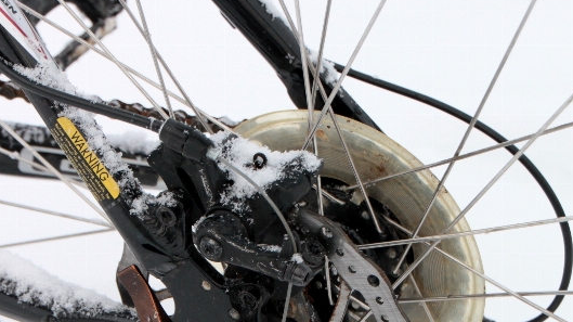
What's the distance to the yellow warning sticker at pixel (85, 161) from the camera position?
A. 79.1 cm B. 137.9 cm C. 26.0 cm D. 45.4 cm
A. 79.1 cm
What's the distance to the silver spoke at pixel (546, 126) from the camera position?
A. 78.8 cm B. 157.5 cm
A. 78.8 cm
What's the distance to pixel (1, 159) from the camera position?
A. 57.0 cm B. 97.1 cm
B. 97.1 cm
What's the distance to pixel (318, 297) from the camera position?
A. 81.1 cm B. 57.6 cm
A. 81.1 cm
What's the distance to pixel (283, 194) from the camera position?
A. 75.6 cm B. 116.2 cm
A. 75.6 cm
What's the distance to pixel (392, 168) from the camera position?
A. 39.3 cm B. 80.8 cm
B. 80.8 cm
